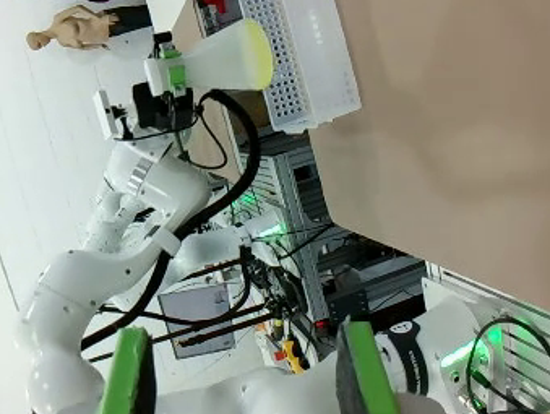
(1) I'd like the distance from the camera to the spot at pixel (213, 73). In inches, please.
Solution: It's roughly 33.2in from the lens.
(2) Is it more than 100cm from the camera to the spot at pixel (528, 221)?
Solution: No
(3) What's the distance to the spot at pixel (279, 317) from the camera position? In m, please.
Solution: 2.131m from the camera.
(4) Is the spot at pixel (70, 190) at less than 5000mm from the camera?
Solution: Yes
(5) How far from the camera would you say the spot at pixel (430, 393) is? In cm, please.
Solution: Around 87.4cm.
